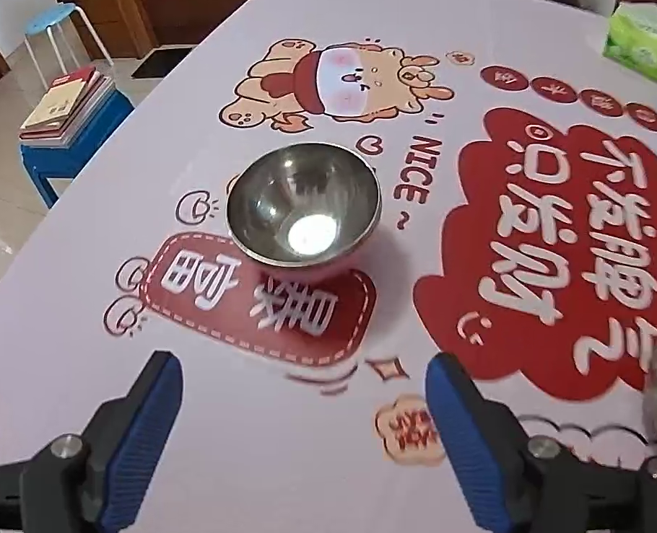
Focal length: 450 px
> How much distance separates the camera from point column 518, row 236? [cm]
About 37.2 cm.
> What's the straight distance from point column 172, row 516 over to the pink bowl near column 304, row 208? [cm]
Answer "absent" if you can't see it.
About 26.9 cm.
